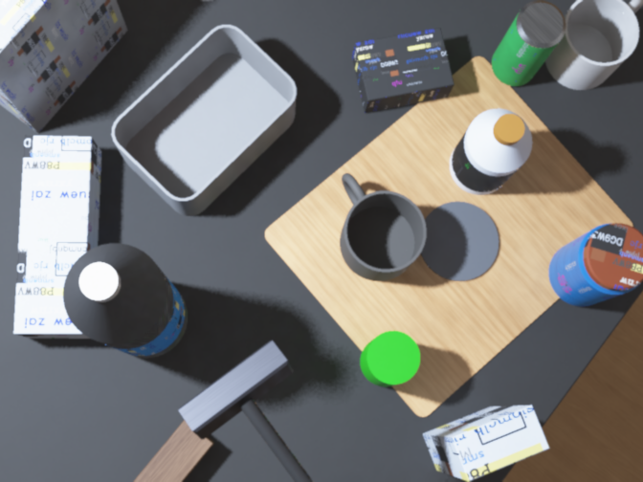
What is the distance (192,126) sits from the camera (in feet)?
3.804

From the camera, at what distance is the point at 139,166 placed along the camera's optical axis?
106.8 cm

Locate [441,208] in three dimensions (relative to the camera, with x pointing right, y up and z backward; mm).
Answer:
(137, 36, -1153)

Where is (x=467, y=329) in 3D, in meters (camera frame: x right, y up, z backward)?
(0.163, -0.099, -1.135)

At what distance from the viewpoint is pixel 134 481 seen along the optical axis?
1.058 metres

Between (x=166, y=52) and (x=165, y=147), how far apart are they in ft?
0.374

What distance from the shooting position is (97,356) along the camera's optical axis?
1.115 m

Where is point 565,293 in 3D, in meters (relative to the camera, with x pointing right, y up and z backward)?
(0.268, -0.057, -1.112)

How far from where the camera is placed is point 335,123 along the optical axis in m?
1.171

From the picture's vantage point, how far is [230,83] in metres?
1.170

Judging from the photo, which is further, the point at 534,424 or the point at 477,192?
the point at 477,192

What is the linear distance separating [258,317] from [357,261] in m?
0.137

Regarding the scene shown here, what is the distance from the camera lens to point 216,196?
3.755 ft

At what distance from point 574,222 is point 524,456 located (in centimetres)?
33.6

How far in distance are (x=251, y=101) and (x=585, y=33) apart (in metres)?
0.404

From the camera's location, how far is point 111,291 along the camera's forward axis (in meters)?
0.817

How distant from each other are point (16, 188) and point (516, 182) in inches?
22.17

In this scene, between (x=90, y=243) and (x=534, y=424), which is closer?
(x=534, y=424)

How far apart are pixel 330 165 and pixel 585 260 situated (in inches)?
12.27

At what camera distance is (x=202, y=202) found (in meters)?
1.109
